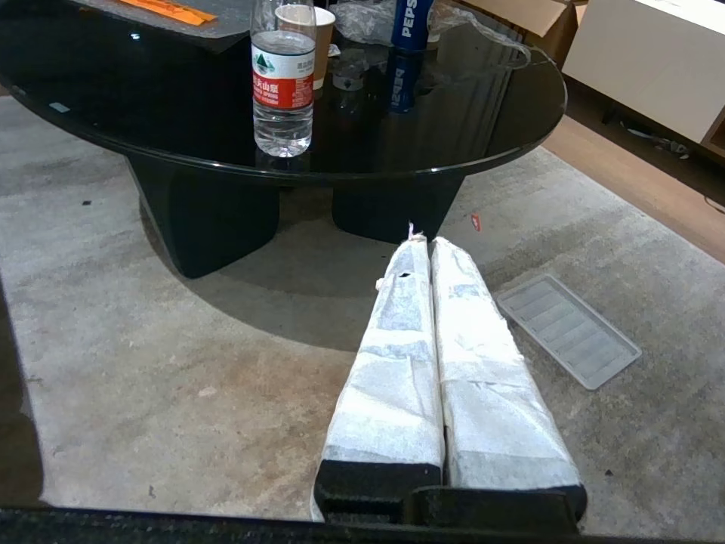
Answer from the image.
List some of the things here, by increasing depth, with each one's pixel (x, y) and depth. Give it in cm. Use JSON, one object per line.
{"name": "clear plastic water bottle", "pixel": [284, 32], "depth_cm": 46.1}
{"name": "clear plastic tray", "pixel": [593, 350], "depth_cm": 99.5}

